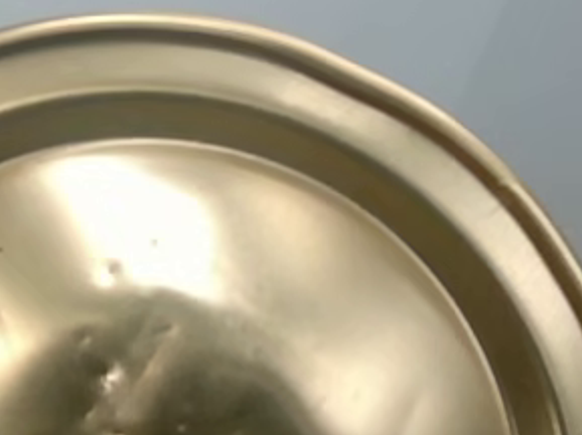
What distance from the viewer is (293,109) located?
142 millimetres

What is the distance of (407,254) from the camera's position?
0.489 ft

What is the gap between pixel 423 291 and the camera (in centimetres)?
14.9

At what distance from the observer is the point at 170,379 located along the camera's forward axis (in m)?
0.140

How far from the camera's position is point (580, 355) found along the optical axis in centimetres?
14.1

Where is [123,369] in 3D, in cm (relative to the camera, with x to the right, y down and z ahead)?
(-3.1, 2.8, 14.0)

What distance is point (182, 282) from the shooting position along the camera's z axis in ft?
0.470

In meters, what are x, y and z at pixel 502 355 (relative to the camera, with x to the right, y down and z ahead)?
(0.038, 0.025, 0.146)

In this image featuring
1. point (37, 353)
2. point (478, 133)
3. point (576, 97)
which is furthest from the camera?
point (576, 97)

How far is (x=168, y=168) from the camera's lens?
0.146m

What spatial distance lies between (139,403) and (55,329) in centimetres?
2.1

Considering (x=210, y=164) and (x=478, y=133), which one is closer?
(x=210, y=164)

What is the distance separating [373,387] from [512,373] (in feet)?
0.083

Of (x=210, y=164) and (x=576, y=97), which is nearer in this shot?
(x=210, y=164)

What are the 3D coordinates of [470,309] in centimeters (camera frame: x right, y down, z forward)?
(3.3, 1.7, 14.7)

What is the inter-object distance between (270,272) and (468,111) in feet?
1.412

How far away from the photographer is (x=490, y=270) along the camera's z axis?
14.3cm

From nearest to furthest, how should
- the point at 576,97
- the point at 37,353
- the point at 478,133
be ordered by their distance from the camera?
1. the point at 37,353
2. the point at 478,133
3. the point at 576,97

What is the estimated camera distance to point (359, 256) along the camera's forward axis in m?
0.148

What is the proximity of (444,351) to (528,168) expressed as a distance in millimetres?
469

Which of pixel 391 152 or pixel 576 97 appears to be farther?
pixel 576 97

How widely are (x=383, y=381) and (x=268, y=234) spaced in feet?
0.113
